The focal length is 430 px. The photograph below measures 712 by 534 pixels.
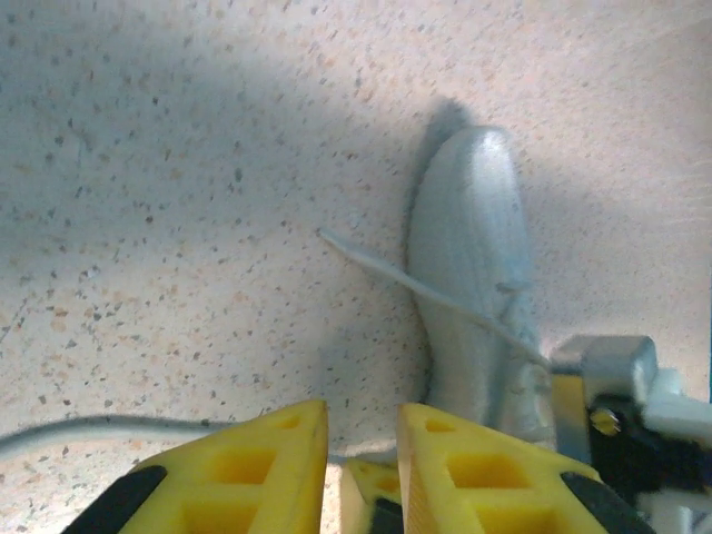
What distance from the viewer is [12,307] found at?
140 mm

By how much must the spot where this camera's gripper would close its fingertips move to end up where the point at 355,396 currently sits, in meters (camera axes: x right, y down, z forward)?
(-0.002, 0.034, 0.134)

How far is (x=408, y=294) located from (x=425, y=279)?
18mm

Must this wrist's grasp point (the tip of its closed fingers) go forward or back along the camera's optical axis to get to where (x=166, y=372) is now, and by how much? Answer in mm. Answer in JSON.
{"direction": "forward", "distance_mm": 77}

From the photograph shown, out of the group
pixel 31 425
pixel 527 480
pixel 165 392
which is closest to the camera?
pixel 527 480

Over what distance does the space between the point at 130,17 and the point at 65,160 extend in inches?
2.35

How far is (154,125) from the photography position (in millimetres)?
165

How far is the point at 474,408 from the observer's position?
0.221 metres

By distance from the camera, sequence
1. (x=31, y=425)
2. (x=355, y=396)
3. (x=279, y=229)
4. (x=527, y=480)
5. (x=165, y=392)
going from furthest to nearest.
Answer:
(x=355, y=396) > (x=279, y=229) > (x=165, y=392) > (x=31, y=425) > (x=527, y=480)

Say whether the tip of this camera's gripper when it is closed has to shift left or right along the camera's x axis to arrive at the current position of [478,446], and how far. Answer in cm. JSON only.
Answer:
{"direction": "right", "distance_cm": 1.9}

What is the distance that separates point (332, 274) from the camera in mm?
217

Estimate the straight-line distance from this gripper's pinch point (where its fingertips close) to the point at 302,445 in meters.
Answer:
0.025

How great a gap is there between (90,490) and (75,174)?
0.113m

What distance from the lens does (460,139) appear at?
0.236 meters

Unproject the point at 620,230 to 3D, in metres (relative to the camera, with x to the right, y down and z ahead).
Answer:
(0.260, -0.035, 0.423)

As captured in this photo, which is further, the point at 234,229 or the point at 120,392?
the point at 234,229

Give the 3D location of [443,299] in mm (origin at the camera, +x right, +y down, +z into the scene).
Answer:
(47, 18, 231)

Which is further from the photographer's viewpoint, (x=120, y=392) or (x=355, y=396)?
(x=355, y=396)

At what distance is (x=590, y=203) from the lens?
1.255ft

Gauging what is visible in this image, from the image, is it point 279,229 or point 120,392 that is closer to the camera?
point 120,392

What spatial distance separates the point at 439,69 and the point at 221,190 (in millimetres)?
159

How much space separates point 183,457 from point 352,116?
0.190 meters

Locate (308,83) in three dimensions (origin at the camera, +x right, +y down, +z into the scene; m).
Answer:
(-0.023, -0.087, 0.206)

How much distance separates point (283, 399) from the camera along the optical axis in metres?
0.201

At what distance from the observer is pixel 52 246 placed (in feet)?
0.481

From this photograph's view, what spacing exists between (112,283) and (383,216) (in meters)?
0.134

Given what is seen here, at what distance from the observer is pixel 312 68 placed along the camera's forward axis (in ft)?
0.679
